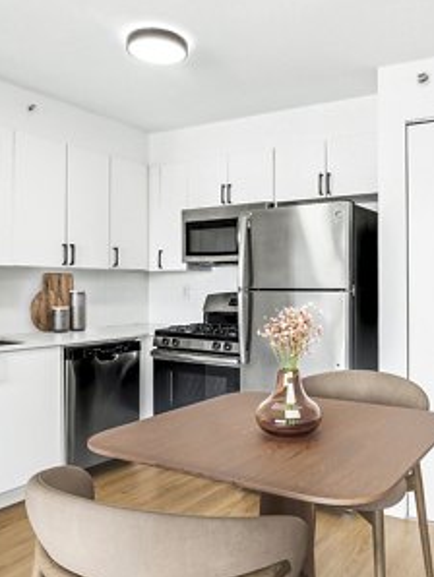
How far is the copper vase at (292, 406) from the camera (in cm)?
151.8
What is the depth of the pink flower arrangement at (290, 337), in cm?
153.6
